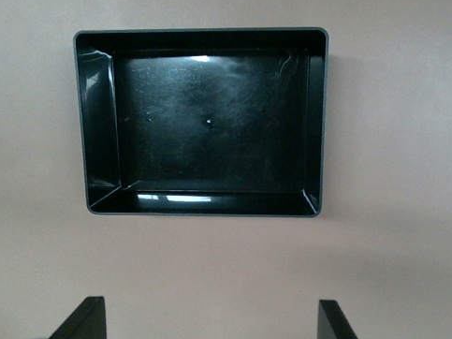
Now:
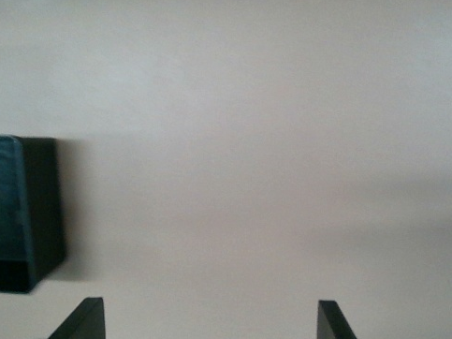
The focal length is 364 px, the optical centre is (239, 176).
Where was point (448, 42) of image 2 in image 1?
[372, 44]
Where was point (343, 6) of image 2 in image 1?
out of view
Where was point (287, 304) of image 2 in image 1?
[169, 259]
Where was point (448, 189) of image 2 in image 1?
[340, 183]
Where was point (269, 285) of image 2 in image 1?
[156, 236]
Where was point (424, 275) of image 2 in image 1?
[300, 258]
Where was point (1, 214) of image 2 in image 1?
out of view
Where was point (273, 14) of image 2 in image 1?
out of view
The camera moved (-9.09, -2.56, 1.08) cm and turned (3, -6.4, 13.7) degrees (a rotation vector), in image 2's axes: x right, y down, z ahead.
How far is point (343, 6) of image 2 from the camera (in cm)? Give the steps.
Same point in image 1: out of view, so can't triangulate
Depth by eye ~ 52.5 cm
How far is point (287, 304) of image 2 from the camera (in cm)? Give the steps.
Same point in image 1: (169, 259)
Lens distortion: small
With the camera's turn undone = (169, 259) rotated by (-3, 6.4, -13.7) degrees = (233, 288)
Parallax in x = 233 - 287 = -54 px
Pixels from centre = 233 - 239 = -6 px
Depth = (focal length * move right - pixels from centre * move ahead) / parallax = (364 * (-9.09) - (-6) * 1.08) / (-54) = (-3308.76 - (-6.48)) / (-54) = -3302.28 / (-54) = 61.2 cm
